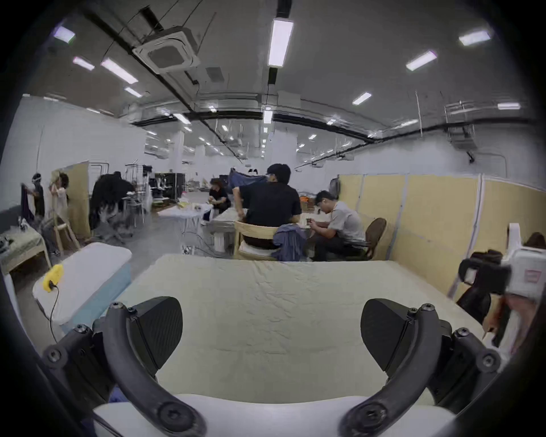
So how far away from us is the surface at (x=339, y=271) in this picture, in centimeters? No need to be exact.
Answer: 104
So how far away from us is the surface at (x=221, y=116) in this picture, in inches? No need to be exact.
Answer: 205
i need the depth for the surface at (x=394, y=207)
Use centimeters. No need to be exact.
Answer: 165
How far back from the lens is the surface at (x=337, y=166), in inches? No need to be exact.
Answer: 137
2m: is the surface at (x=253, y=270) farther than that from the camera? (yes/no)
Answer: no
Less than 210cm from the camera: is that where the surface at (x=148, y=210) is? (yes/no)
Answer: no
